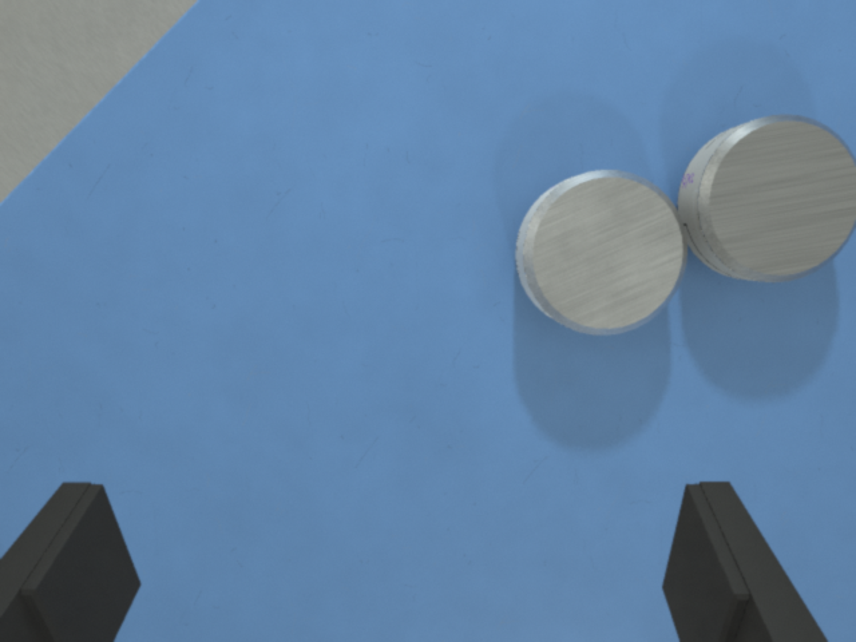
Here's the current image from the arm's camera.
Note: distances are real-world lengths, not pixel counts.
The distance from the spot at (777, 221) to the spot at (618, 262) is 8 centimetres.
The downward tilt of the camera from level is 83°.
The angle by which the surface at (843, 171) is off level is 0°.
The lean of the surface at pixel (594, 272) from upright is 90°.
